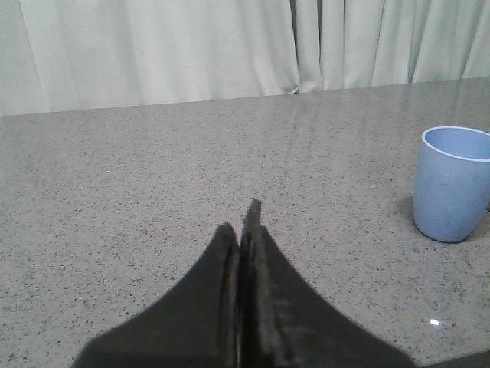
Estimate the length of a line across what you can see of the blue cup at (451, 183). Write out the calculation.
Actual span ≈ 12.2 cm
Edges: (451, 126), (451, 242)
Span in pixels = 242 - 126 = 116 px
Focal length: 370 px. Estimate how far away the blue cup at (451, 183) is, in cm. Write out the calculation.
Depth = focal length * actual span / span in pixels = 370 * 12.2 / 116 = 38.9 cm
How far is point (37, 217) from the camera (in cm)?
45.2
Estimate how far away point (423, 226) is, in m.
0.407
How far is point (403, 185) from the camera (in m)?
0.504
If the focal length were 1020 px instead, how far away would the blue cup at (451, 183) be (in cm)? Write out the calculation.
Depth = focal length * actual span / span in pixels = 1020 * 12.2 / 116 = 107.3 cm
